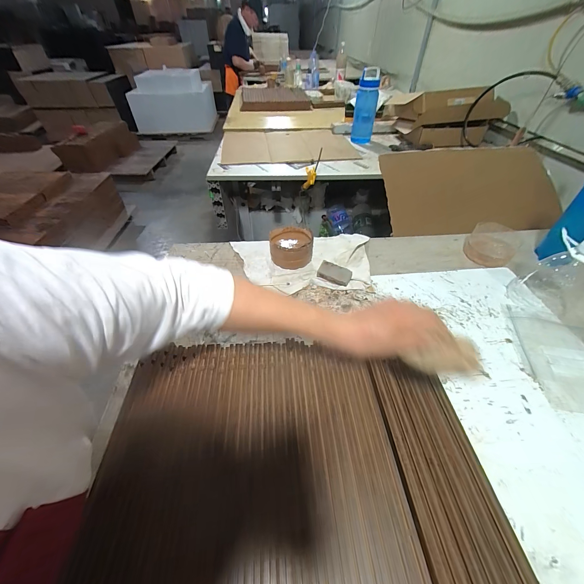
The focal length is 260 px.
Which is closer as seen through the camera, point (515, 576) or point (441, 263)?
point (515, 576)

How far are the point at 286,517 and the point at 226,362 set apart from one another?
204 millimetres

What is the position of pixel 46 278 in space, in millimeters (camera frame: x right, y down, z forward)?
(-167, -9, 176)

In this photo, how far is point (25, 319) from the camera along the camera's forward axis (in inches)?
6.39

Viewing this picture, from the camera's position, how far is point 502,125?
3.950 ft

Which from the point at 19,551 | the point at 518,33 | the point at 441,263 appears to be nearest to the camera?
the point at 19,551

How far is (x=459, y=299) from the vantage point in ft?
1.812

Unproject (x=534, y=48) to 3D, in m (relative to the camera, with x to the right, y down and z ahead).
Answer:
(0.928, -0.935, 0.993)

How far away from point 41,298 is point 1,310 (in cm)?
2.0

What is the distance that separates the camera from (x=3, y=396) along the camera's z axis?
0.163 meters

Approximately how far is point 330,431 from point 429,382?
0.164 meters

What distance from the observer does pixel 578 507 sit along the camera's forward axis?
0.320m

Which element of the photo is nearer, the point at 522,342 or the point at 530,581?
the point at 530,581

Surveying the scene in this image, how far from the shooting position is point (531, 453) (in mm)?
358

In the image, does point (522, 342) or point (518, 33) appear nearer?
point (522, 342)

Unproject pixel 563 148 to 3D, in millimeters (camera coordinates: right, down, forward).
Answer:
(1061, -561, 1012)

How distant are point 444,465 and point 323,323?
0.223m

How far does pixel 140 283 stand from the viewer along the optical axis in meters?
0.241

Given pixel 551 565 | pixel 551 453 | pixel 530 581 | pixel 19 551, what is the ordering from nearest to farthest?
pixel 19 551 < pixel 530 581 < pixel 551 565 < pixel 551 453

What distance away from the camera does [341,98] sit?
185.4 cm

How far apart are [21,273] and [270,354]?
0.993 ft

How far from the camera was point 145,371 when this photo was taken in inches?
15.21

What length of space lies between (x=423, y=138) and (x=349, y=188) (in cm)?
44.4
